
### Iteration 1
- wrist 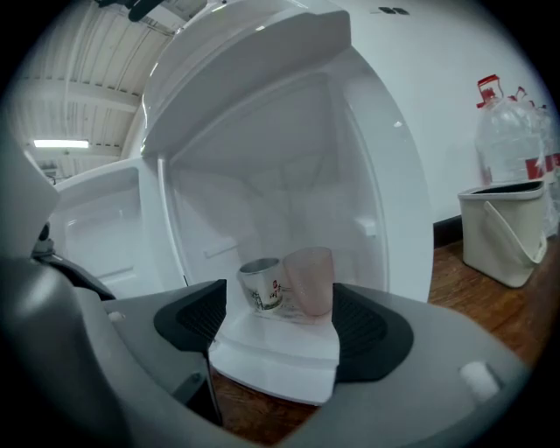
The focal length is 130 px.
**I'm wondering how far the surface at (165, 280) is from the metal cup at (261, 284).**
159 millimetres

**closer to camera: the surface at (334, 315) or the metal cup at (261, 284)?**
the surface at (334, 315)

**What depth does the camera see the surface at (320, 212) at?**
256 millimetres


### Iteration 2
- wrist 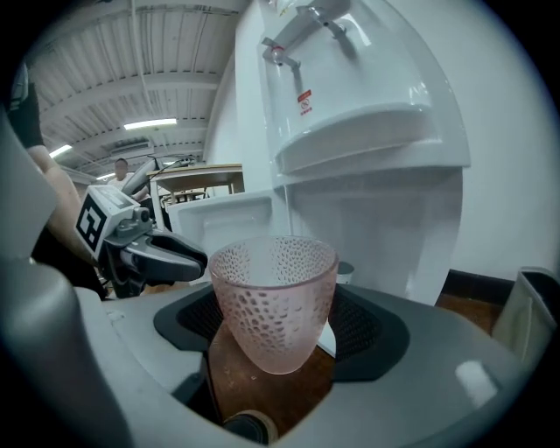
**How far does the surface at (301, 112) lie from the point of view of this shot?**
205 millimetres

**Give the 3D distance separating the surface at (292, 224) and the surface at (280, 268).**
204 millimetres

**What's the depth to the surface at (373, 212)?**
294 millimetres

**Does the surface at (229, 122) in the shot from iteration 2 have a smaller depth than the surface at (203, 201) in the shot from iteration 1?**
no

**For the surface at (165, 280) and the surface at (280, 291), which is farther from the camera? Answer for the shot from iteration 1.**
the surface at (280, 291)

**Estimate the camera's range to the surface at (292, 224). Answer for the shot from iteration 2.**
304 millimetres

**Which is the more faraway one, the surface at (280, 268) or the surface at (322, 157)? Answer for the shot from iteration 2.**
the surface at (322, 157)

